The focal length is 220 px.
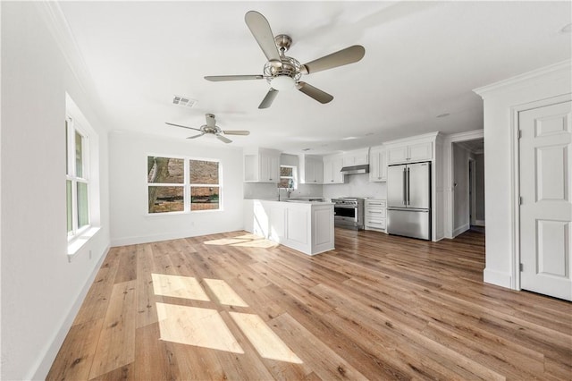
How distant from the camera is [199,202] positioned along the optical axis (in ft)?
18.7

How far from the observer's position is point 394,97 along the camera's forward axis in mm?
2941

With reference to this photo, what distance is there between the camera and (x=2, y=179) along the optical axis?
1.06m

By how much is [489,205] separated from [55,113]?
457 cm

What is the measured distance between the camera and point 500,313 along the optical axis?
2057 mm

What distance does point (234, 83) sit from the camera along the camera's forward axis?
251 cm

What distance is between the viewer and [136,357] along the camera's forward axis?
1.55m

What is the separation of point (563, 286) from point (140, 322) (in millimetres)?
4245

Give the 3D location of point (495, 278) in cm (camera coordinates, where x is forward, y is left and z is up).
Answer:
(264, -256, -108)

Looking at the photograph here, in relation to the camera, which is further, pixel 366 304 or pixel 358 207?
pixel 358 207

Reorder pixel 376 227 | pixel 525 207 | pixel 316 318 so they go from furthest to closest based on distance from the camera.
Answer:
1. pixel 376 227
2. pixel 525 207
3. pixel 316 318

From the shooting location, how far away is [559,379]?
1.36m

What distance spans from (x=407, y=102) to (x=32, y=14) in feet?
12.3

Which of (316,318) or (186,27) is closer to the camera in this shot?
(186,27)

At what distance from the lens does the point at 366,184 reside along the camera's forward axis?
272 inches

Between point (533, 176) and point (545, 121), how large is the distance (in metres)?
0.61

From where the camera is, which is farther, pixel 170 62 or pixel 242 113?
pixel 242 113

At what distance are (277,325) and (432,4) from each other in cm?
271

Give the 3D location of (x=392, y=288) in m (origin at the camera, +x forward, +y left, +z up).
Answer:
(2.58, -1.27, -1.17)

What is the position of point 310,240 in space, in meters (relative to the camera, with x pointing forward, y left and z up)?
(3.91, -0.44, -0.90)

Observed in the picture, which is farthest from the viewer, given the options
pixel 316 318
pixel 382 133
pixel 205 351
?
pixel 382 133

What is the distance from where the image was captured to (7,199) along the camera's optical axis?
3.65 ft

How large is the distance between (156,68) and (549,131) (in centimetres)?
420
